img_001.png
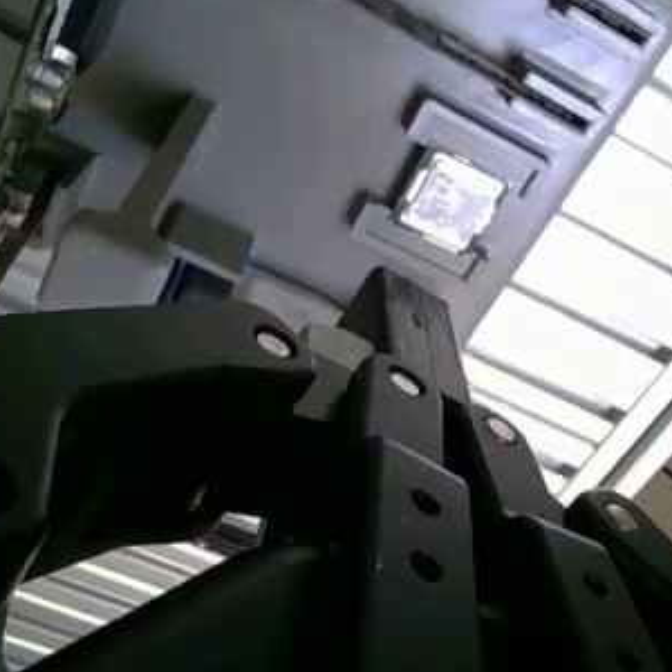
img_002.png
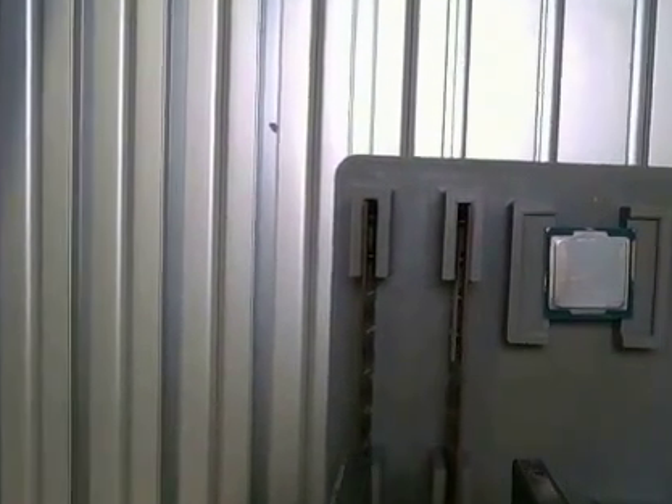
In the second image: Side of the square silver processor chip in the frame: right.
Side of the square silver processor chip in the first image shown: right.
